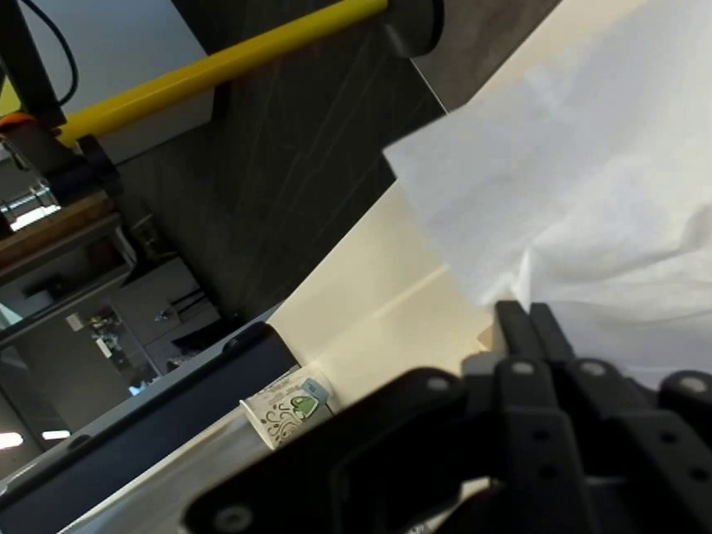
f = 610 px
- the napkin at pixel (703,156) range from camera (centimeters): 17
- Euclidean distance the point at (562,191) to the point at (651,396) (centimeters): 7
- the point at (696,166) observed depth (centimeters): 17
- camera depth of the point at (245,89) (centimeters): 314
